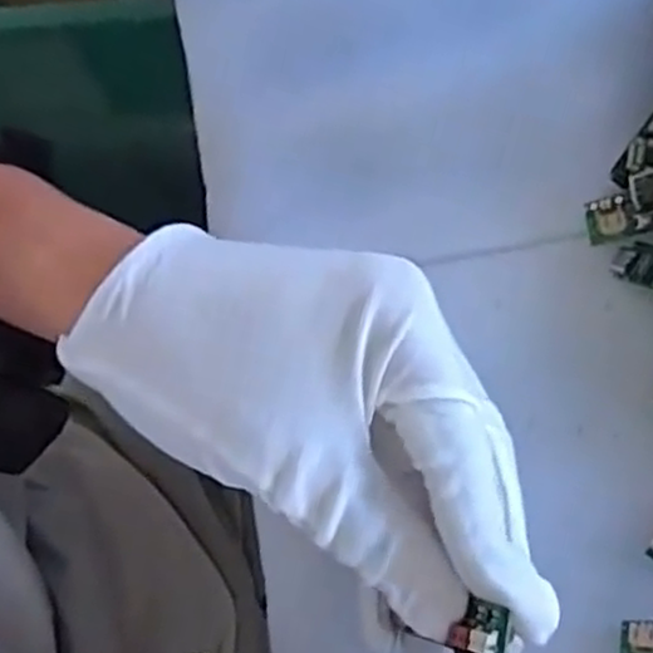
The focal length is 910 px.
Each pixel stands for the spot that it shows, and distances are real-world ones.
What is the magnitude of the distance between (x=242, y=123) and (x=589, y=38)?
0.418 ft

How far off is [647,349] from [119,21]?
0.71 m

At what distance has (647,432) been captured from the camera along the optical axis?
263 mm

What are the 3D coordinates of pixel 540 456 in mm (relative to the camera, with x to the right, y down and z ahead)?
(65, 40, 267)

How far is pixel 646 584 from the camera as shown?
24.7 centimetres

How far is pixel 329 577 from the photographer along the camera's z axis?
0.873 feet

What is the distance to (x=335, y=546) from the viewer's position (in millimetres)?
222

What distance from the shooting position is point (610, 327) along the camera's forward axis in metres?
0.28

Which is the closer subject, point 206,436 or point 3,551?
point 206,436

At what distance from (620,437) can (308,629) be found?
0.361 feet

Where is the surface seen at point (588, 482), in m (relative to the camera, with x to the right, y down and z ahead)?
(0.078, 0.047, 0.261)

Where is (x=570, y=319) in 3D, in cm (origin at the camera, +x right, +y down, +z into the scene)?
(7.7, -0.2, 28.2)

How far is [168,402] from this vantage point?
22.5 cm

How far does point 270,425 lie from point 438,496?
44 millimetres

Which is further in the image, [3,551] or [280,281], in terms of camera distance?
[3,551]

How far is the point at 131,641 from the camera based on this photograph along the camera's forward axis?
0.43 m

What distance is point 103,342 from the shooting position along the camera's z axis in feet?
0.76

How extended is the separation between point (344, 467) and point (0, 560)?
158 millimetres

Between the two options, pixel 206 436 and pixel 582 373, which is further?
pixel 582 373

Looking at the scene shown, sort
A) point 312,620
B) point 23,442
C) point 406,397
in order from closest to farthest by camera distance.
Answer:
point 406,397 < point 312,620 < point 23,442

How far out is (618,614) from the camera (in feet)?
0.81

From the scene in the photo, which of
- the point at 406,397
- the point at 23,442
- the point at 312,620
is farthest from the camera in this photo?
the point at 23,442
